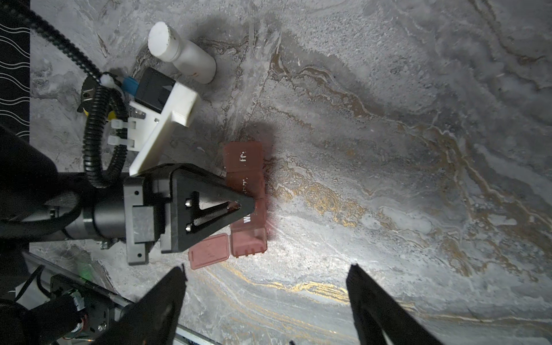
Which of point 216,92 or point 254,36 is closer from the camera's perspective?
point 254,36

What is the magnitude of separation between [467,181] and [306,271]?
164 mm

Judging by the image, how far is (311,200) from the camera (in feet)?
0.68

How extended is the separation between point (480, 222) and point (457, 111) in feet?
0.28

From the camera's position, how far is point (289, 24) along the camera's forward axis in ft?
0.71

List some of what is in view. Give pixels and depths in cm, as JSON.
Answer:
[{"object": "containers", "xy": [243, 158], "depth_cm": 20.2}, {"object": "tabletop", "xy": [388, 149], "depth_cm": 18.0}]

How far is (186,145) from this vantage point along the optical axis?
0.902 ft

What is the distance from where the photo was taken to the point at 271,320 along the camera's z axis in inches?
8.93

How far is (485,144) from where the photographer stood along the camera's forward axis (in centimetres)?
15.5

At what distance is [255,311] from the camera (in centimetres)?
23.5

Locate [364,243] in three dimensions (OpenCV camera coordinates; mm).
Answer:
(96, 69, 189)

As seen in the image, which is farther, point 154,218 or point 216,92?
point 216,92

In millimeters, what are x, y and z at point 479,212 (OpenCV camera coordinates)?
(173, 34, 157)

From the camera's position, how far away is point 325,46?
202 mm

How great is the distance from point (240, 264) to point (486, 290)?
0.750 feet

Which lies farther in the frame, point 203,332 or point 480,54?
point 203,332

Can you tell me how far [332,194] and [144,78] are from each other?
0.20 meters

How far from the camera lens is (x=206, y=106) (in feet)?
0.85
